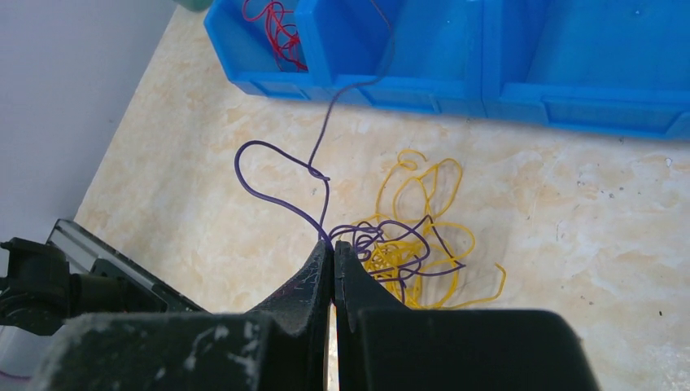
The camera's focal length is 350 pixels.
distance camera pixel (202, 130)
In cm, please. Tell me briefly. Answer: 52.2 cm or so.
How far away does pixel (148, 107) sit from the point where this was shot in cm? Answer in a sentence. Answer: The depth is 63.1 cm.
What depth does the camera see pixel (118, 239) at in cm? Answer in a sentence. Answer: I'd say 54.3 cm.
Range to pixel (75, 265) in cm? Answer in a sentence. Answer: It's about 58.0 cm away.
